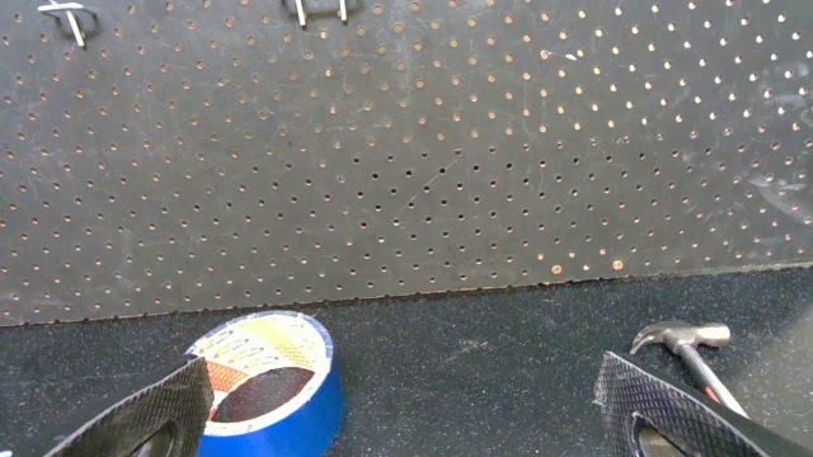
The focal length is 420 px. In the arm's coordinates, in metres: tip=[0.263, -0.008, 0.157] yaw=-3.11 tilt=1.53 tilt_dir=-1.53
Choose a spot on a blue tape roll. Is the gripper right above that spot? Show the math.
Blue tape roll: pixel (295, 430)
Going straight down, the gripper lands: below the picture
Offset right in the picture ~ -0.065 m
Offset up in the picture ~ 0.059 m
Picture right, in the arm's axes = (cos(yaw), sin(yaw)) = (cos(-3.11), sin(-3.11)) = (-1.000, -0.032)
Picture up, in the arm's axes = (-sin(yaw), cos(yaw)) = (0.032, -1.000)
Move = offset right * picture right + offset up * picture up = -0.065 * (-1.000, -0.032) + 0.059 * (0.032, -1.000) = (0.067, -0.057) m
Target = tip + move = (0.263, -0.008) + (0.067, -0.057) = (0.330, -0.065) m
Distance to move = sqrt(0.067**2 + (-0.057)**2) = 0.088 m
Lined up (within 0.02 m)? 0.088 >= 0.02, so no
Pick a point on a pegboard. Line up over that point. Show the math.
Pegboard: pixel (452, 145)
Going straight down, the gripper lands: below the picture
Offset right in the picture ~ 0.029 m
Offset up in the picture ~ 0.231 m
Picture right, in the arm's axes = (cos(yaw), sin(yaw)) = (cos(-3.11), sin(-3.11)) = (-1.000, -0.032)
Picture up, in the arm's axes = (-sin(yaw), cos(yaw)) = (0.032, -1.000)
Move = offset right * picture right + offset up * picture up = 0.029 * (-1.000, -0.032) + 0.231 * (0.032, -1.000) = (-0.022, -0.232) m
Target = tip + move = (0.263, -0.008) + (-0.022, -0.232) = (0.241, -0.240) m
Distance to move = sqrt((-0.022)**2 + (-0.232)**2) = 0.233 m
Lined up already (within 0.02 m)? 0.233 >= 0.02, so no
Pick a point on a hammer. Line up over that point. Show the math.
Hammer: pixel (676, 334)
Going straight down, the gripper lands: below the picture
Offset right in the picture ~ 0.170 m
Offset up in the picture ~ 0.138 m
Picture right, in the arm's axes = (cos(yaw), sin(yaw)) = (cos(-3.11), sin(-3.11)) = (-1.000, -0.032)
Picture up, in the arm's axes = (-sin(yaw), cos(yaw)) = (0.032, -1.000)
Move = offset right * picture right + offset up * picture up = 0.170 * (-1.000, -0.032) + 0.138 * (0.032, -1.000) = (-0.166, -0.143) m
Target = tip + move = (0.263, -0.008) + (-0.166, -0.143) = (0.097, -0.151) m
Distance to move = sqrt((-0.166)**2 + (-0.143)**2) = 0.219 m
Lined up already (within 0.02 m)? 0.219 >= 0.02, so no
